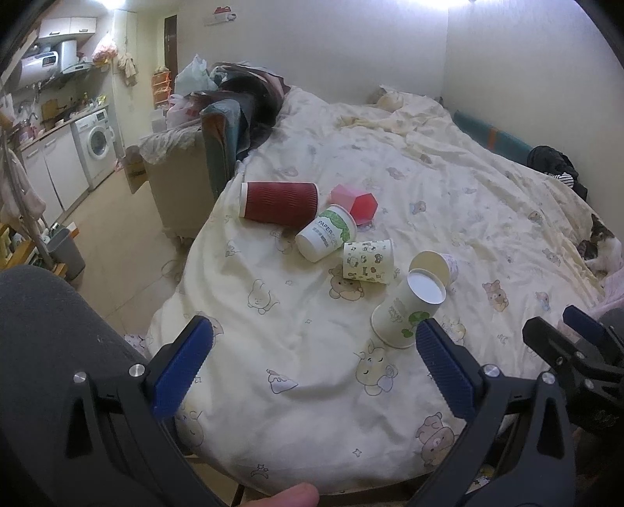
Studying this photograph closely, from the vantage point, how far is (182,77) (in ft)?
2.800

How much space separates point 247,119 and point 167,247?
2.636 feet

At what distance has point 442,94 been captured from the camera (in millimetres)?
1456

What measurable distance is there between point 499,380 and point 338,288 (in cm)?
29.2

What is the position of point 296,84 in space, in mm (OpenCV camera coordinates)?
(-123, -1178, 1407)

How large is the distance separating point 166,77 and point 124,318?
3.527 m

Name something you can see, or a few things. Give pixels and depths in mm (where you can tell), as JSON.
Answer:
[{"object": "pink faceted cup", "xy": [356, 203], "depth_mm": 446}, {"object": "washing machine", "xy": [97, 142]}, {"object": "grey bin", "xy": [68, 250]}, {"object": "dark red ribbed cup", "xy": [278, 202], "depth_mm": 382}]

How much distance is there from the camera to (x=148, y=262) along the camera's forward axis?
1011mm

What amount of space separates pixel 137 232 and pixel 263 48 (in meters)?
1.475

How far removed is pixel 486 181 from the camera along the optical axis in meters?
0.678

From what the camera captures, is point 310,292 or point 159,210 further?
point 159,210

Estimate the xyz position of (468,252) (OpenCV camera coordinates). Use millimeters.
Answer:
(320, 5, 424)

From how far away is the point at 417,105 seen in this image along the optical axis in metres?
1.223

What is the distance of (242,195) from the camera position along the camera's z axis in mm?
365

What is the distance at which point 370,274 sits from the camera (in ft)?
1.079

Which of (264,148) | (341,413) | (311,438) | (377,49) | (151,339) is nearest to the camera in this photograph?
(311,438)

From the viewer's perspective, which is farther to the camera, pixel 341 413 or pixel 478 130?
pixel 478 130

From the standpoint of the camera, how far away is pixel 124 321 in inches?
29.90
